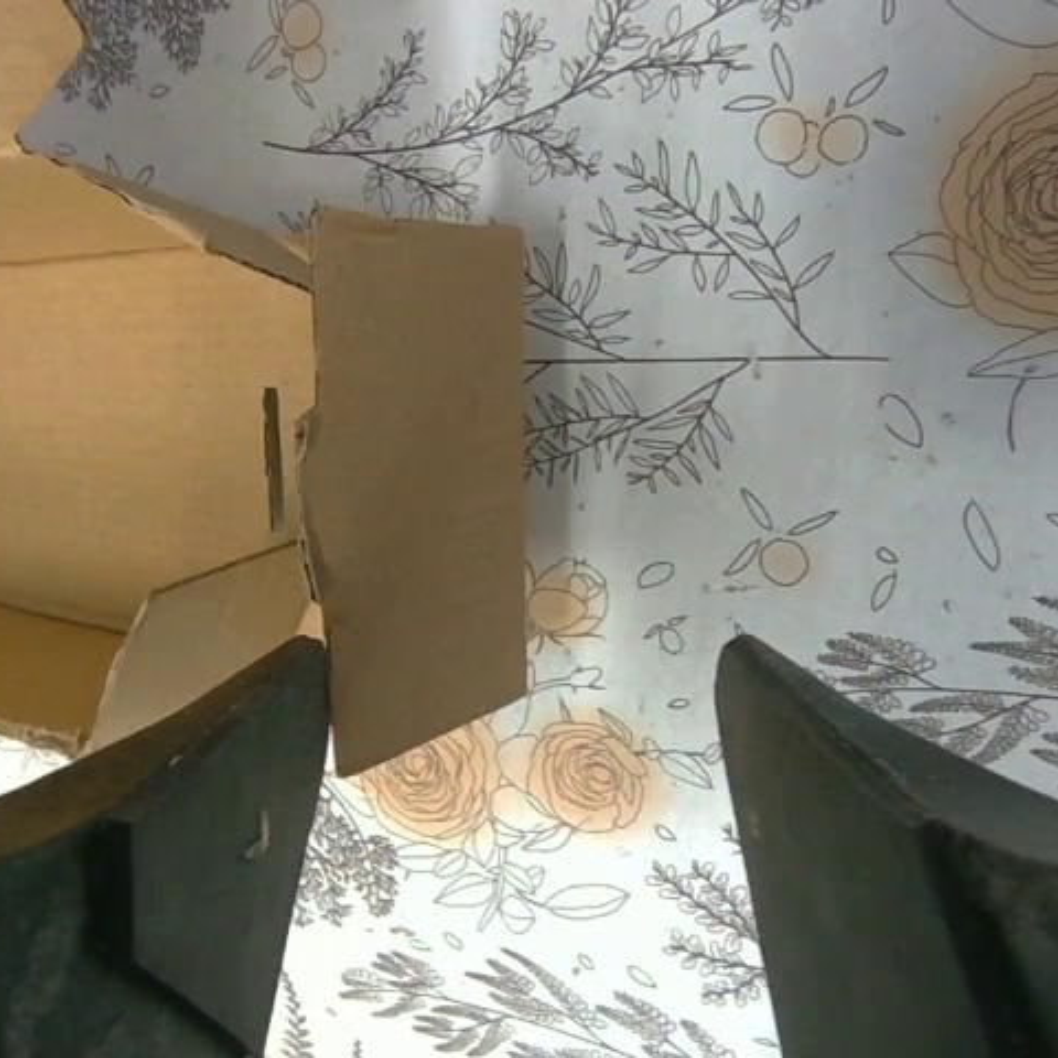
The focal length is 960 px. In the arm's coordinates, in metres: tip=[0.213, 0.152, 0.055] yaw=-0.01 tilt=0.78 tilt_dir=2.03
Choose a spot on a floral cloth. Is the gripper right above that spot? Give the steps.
Floral cloth: pixel (988, 380)
Where the gripper would land: (628, 582)
Gap right in the image ≈ 0.064 m
Gap up in the image ≈ 0.042 m
Image right, in the arm's axes = (cos(yaw), sin(yaw)) = (cos(-0.01), sin(-0.01)) = (1.000, -0.010)
Image up, in the arm's axes = (-sin(yaw), cos(yaw)) = (0.010, 1.000)
Move = gap right * image right + gap up * image up = 0.064 * (1.000, -0.010) + 0.042 * (0.010, 1.000) = (0.064, 0.041) m
New position = tip + move = (0.213, 0.152) + (0.064, 0.041) = (0.277, 0.193) m
Length of the move = sqrt(0.064^2 + 0.041^2) = 0.076 m
Lined up (within 0.02 m)? 0.076 >= 0.02, so no
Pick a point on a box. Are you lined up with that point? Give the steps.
Box: pixel (137, 424)
Where the gripper would land: (628, 582)
Gap right in the image ≈ -0.115 m
Gap up in the image ≈ 0.031 m
Image right, in the arm's axes = (cos(yaw), sin(yaw)) = (cos(-0.01), sin(-0.01)) = (1.000, -0.010)
Image up, in the arm's axes = (-sin(yaw), cos(yaw)) = (0.010, 1.000)
Move = gap right * image right + gap up * image up = -0.115 * (1.000, -0.010) + 0.031 * (0.010, 1.000) = (-0.115, 0.032) m
New position = tip + move = (0.213, 0.152) + (-0.115, 0.032) = (0.098, 0.184) m
Length of the move = sqrt((-0.115)^2 + 0.032^2) = 0.119 m
Lined up (within 0.02 m)? 0.119 >= 0.02, so no
